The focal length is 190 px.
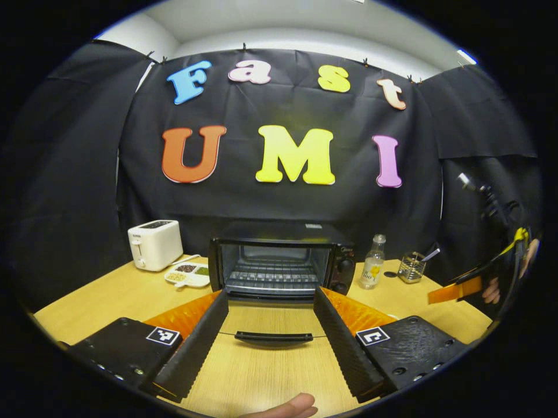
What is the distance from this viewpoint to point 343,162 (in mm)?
772

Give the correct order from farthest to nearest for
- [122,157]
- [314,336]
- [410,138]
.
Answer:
[410,138] → [122,157] → [314,336]

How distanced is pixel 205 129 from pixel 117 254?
0.81 meters

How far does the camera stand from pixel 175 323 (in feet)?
0.25

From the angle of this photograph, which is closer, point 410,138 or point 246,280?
point 246,280

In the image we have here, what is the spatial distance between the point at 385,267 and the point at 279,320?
0.49 metres

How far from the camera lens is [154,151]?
695mm

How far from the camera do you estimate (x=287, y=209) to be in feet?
2.50

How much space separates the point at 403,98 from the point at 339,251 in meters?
1.08

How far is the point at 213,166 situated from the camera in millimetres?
740

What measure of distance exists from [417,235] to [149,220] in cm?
136.1

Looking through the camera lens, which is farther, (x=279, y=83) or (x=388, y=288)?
(x=279, y=83)

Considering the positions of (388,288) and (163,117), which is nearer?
(388,288)

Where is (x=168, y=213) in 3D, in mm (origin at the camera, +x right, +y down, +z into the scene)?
(-501, 23, 734)

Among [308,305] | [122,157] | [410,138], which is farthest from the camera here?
[410,138]

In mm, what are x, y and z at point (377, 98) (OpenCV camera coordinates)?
(520, -657, 706)

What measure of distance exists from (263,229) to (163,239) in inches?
13.83

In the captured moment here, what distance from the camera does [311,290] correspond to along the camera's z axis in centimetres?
42.6

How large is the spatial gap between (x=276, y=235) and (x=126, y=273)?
21.94 inches

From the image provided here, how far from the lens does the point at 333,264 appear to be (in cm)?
38.0

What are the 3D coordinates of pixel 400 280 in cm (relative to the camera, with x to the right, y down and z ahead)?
(42.1, 27.5, 49.2)

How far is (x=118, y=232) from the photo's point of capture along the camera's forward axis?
2.110 feet

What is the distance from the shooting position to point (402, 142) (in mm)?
730
